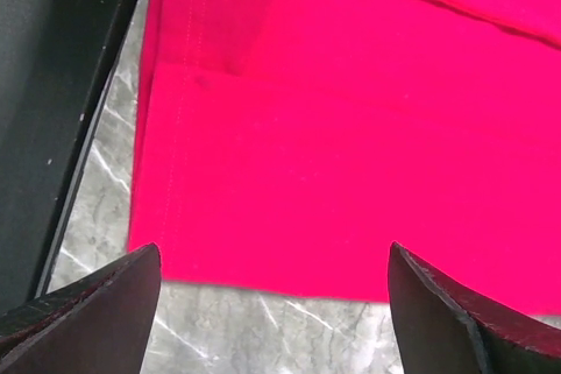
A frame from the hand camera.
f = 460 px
<question>Would the cloth near (432, 86) remain out ahead of the end effector after it moves 7 cm forward? Reply YES or NO.</question>
<answer>YES</answer>
<question>How much lateral travel brings the tool tip in line with the cloth near (432, 86) in cm? No need to be exact. Tell me briefly.</question>
<answer>Should be 9 cm to the right.</answer>
